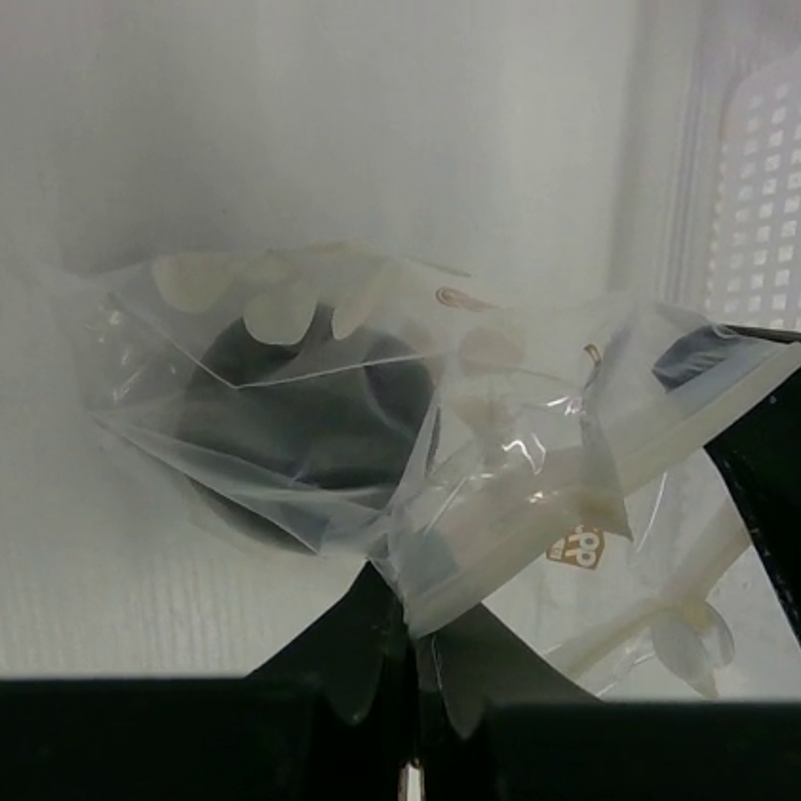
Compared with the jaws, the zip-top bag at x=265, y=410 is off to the left.
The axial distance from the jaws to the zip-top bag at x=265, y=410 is 7 cm.
